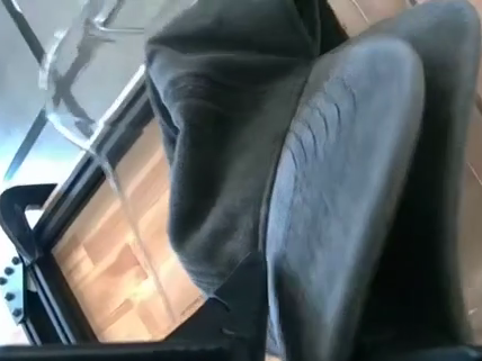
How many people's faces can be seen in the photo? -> None
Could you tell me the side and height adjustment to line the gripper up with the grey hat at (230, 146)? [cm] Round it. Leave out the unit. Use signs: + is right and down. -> (-2, -2)
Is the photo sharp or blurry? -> Somewhat blurry
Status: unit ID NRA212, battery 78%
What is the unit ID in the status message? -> NRA212
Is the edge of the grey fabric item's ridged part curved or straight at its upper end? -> Curved, rounded
